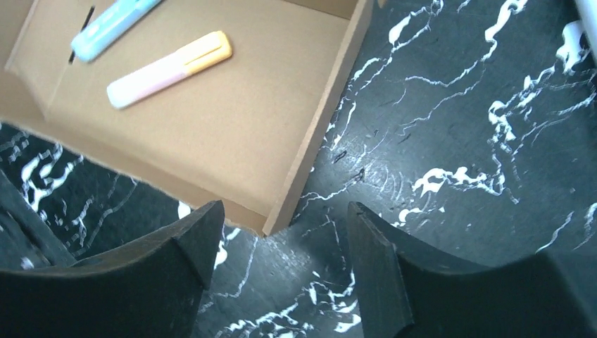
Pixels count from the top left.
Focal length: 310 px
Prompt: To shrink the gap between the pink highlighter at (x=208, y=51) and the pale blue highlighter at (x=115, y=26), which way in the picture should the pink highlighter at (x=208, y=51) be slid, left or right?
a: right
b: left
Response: b

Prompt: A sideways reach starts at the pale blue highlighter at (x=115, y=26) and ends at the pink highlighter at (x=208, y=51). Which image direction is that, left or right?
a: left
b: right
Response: b

